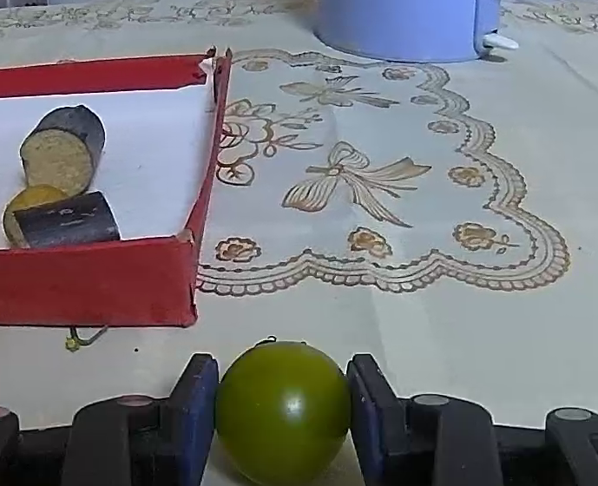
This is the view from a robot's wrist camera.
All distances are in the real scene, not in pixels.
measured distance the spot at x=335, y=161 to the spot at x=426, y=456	236 mm
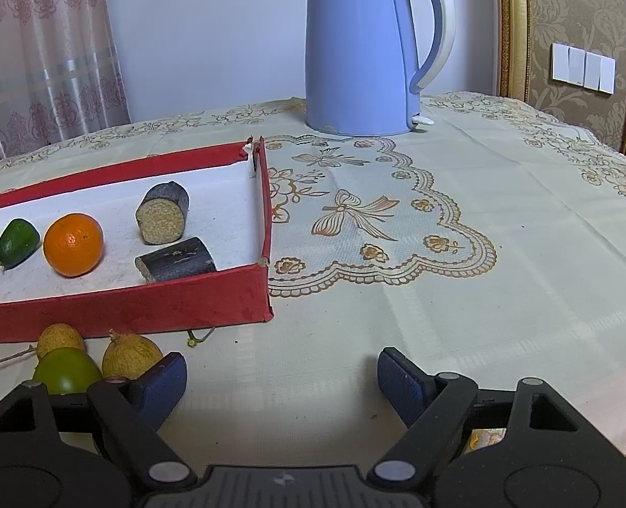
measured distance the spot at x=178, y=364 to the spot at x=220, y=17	1164 mm
